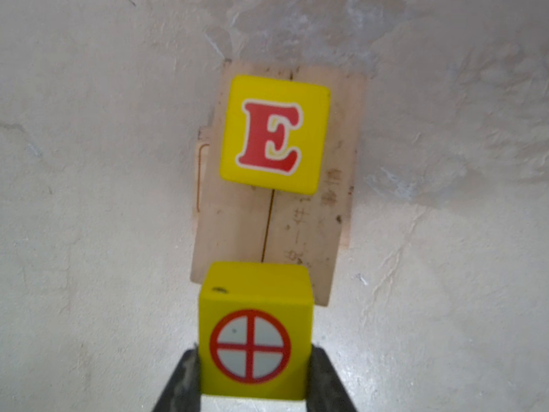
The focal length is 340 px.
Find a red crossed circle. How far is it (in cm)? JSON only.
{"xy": [250, 313], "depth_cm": 8.5}
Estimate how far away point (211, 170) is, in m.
0.118
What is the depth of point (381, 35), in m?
0.165
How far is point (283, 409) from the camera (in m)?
0.180
